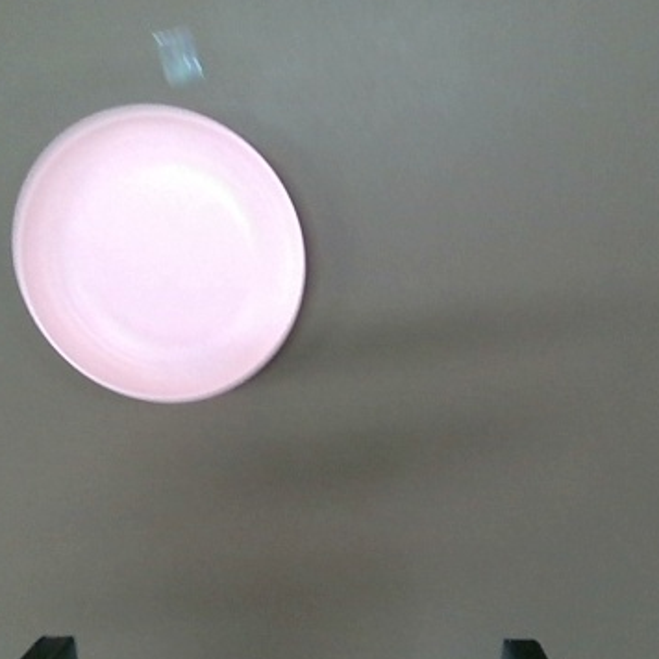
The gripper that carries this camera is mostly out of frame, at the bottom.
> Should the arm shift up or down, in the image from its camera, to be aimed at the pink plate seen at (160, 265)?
Up.
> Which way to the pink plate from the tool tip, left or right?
Left.
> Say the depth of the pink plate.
50.4 cm.
